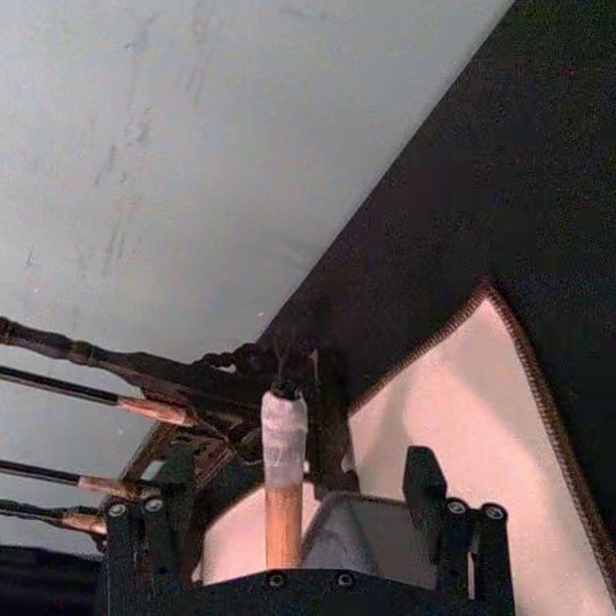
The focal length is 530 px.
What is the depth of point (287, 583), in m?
0.097
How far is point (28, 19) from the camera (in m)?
0.301
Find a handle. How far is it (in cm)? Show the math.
Pixel: (281, 504)
Edge pixels: (265, 479), (302, 479)
Apparent span = 302 - 265 = 37 px
True span: about 1.2 cm
Depth = focal length * true span / apparent span = 530 * 1.2 / 37 = 17.2 cm
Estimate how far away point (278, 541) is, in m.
0.180
